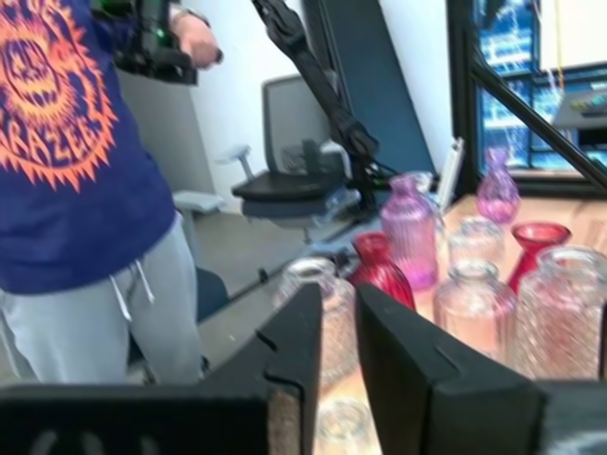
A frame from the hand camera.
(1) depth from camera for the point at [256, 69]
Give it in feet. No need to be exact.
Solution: 10 ft
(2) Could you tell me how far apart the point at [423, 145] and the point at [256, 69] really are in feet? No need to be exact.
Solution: 5 ft
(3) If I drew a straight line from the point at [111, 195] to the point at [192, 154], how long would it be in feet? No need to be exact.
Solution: 11 ft
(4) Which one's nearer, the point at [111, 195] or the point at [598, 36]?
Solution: the point at [111, 195]
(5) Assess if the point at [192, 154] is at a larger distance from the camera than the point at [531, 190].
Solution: yep
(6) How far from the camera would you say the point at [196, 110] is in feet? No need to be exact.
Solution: 12 ft
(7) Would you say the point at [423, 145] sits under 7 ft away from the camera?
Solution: nope
